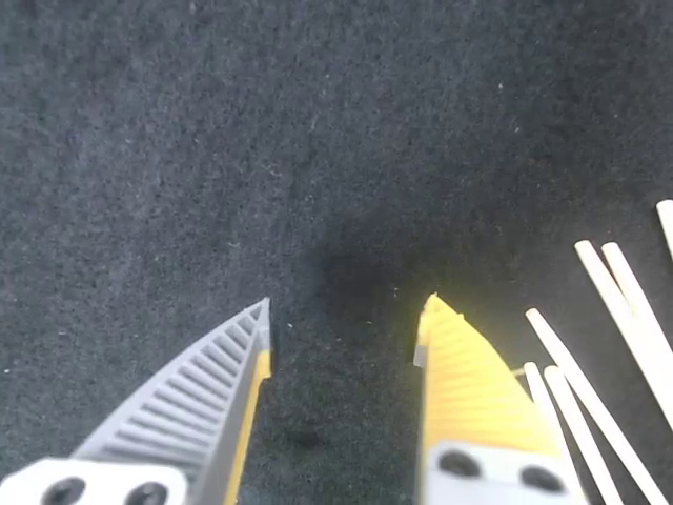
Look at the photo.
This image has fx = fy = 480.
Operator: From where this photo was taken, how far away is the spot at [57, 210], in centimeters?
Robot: 13.4 centimeters
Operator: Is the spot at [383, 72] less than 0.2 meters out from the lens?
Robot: Yes
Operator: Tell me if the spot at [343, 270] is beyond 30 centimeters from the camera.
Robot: No
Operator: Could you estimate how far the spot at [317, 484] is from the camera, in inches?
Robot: 6.7 inches
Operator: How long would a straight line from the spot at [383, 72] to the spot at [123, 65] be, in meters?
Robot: 0.068 meters
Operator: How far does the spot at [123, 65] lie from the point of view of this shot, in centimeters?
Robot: 12.4 centimeters
